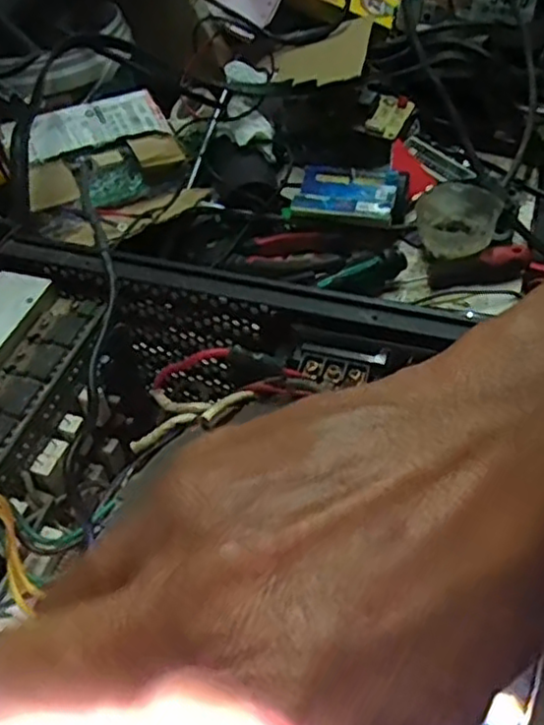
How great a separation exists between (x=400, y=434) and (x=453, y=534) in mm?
25

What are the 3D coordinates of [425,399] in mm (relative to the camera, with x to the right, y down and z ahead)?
(38, 9, 168)

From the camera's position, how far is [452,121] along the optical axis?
606 mm

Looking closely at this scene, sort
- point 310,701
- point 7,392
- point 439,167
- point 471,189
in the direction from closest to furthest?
point 310,701
point 7,392
point 471,189
point 439,167

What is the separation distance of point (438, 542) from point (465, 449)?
2.3 cm

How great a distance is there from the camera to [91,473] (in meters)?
0.38

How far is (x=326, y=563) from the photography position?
13.8cm

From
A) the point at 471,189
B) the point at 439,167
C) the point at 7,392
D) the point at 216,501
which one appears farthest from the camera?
the point at 439,167

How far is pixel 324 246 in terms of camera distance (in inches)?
22.04

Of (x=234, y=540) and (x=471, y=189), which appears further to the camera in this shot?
(x=471, y=189)

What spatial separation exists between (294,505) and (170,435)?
183 millimetres

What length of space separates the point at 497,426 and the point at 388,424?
0.99 inches

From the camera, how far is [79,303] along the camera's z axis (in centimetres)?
37.6

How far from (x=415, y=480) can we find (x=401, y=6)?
61.0 cm

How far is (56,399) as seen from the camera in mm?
335

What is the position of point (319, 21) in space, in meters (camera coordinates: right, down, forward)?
(0.048, -0.342, 0.660)

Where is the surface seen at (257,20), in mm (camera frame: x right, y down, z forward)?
(-14, -331, 638)

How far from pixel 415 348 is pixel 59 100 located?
16.31 inches

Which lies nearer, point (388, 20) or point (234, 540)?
point (234, 540)

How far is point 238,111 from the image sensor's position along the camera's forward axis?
0.58 m

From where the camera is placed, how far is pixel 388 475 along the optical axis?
0.496ft

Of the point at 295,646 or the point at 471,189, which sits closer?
the point at 295,646

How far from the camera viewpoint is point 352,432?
16.1 centimetres
